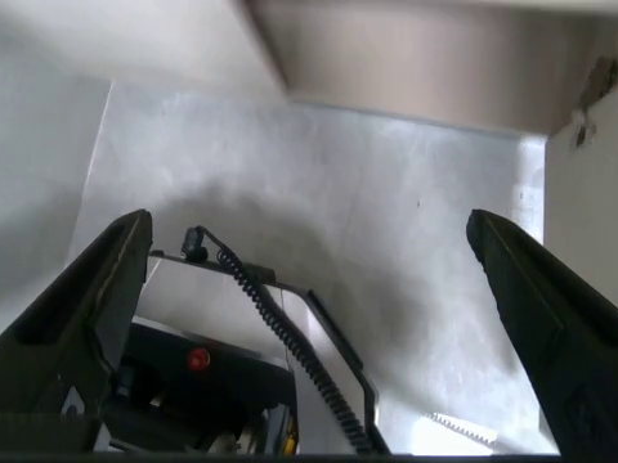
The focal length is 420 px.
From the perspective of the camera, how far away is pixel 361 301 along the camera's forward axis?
774 millimetres

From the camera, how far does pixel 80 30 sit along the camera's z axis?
512 millimetres

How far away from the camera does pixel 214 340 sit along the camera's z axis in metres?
0.55

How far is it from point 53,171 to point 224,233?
364 mm

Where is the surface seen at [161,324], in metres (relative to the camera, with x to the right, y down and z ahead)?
(-0.204, 0.130, 0.568)

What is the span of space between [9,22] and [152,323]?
17.71 inches

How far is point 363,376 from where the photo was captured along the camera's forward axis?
0.55 meters

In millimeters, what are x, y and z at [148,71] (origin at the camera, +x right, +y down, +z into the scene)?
(-244, -244, 619)

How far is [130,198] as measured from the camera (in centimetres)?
87.4

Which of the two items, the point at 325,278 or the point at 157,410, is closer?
the point at 157,410

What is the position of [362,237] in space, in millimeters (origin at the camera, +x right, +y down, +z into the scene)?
(98, 11, 785)

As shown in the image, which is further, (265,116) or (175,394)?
(265,116)

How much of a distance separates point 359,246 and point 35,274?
0.65 m

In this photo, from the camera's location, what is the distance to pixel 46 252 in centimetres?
82.8

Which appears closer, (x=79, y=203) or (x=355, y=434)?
(x=355, y=434)

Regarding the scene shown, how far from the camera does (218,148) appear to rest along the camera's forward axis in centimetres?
84.5

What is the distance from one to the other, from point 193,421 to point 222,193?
1.442 feet

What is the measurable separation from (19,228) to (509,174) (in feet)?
2.95

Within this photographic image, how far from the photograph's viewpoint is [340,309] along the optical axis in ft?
2.56

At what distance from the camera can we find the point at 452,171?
0.77 metres

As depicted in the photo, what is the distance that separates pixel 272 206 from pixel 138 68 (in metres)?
0.34
